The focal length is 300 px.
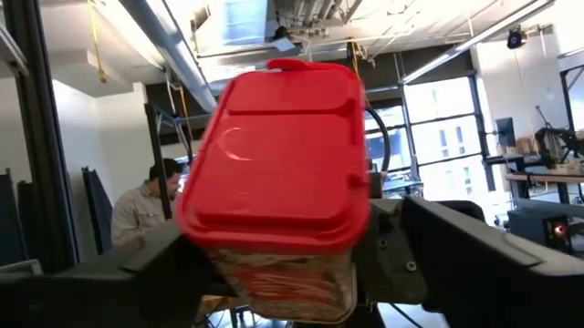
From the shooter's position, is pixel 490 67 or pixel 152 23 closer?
pixel 152 23

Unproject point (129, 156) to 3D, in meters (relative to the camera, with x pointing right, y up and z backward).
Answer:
(-2.031, 0.080, -3.728)

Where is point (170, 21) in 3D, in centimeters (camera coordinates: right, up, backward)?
(-100.3, 118.0, -246.4)

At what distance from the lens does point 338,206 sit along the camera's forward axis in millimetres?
70

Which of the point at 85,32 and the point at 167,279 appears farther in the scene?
the point at 85,32

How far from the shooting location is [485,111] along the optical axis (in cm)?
426.4

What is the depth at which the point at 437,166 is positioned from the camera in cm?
451.4

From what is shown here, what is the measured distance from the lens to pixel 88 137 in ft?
11.956

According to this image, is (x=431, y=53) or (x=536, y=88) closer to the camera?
(x=536, y=88)

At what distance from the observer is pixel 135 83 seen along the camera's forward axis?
391.5 centimetres

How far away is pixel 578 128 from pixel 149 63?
484.9 centimetres

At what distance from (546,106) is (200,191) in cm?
446.8

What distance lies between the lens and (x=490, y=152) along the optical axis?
4161 mm

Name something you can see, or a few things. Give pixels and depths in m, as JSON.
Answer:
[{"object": "red lid", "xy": [278, 155], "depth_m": 0.078}]

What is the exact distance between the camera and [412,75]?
4.531 metres

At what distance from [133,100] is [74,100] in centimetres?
64.6

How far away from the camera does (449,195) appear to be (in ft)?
14.686

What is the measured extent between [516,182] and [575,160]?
2.174 ft
